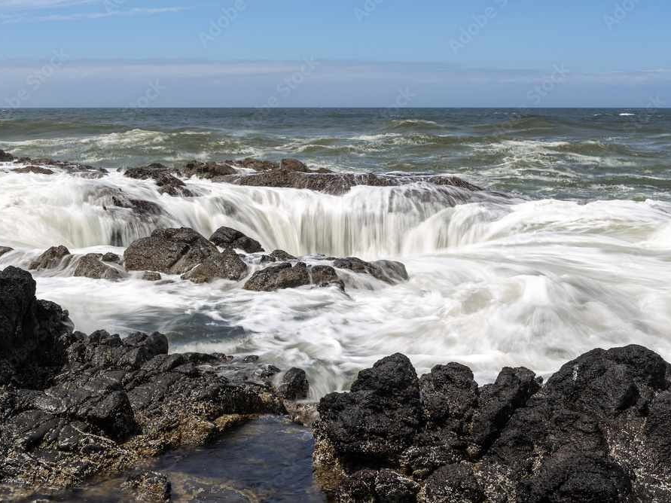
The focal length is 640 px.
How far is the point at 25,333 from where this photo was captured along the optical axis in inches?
185

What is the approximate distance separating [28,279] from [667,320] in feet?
19.9

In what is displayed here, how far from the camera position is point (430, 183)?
12.9 m

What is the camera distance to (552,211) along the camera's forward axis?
12.1m

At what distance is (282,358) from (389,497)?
2.29 m

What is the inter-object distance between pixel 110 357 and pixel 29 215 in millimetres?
6590

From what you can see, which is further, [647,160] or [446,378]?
[647,160]

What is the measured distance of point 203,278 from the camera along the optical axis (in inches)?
298

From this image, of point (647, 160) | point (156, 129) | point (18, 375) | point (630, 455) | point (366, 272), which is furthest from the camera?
point (156, 129)

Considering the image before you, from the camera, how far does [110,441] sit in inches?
145

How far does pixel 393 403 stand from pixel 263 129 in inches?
1495

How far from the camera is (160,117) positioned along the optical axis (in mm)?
63261

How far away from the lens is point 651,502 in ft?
10.3

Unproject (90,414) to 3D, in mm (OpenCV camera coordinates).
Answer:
(-1467, 977, 3788)

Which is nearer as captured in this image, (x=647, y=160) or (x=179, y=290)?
(x=179, y=290)

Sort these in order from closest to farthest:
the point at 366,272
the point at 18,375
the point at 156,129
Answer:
1. the point at 18,375
2. the point at 366,272
3. the point at 156,129

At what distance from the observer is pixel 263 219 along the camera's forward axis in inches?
451

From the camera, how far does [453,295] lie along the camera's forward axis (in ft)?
23.3

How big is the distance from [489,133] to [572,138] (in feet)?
16.8

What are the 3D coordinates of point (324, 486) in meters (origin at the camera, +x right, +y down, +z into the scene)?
(-0.06, 1.28, 3.48)

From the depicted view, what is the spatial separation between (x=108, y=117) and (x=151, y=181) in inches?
2021

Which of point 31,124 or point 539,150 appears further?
point 31,124

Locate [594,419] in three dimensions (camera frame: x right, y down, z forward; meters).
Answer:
(1.46, 0.94, 3.63)
